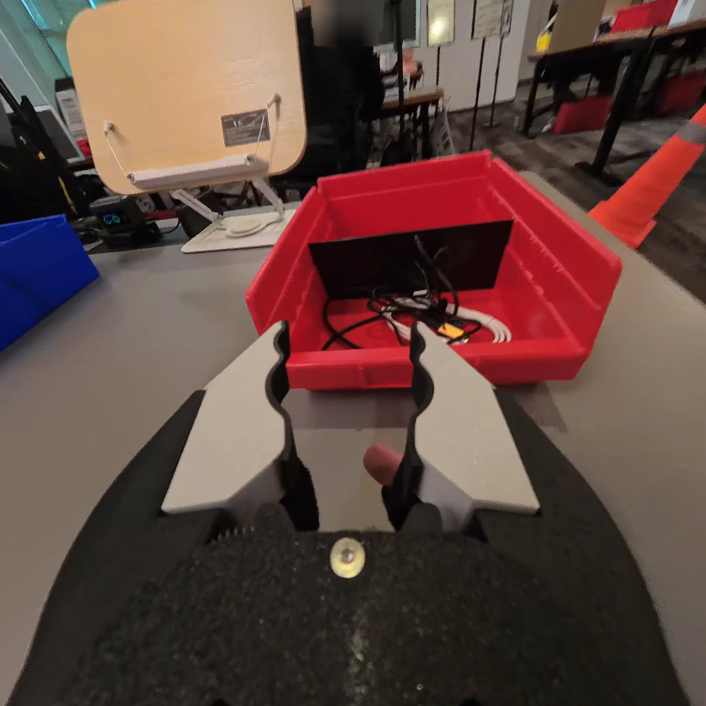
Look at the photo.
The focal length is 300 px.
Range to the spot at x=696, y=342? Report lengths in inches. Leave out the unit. 9.1
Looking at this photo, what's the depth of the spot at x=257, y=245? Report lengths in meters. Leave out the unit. 0.518
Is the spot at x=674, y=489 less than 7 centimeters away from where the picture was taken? no
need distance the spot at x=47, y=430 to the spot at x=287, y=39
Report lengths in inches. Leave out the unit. 21.0
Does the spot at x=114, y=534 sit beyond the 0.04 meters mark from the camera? yes
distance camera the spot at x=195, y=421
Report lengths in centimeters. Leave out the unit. 8.0
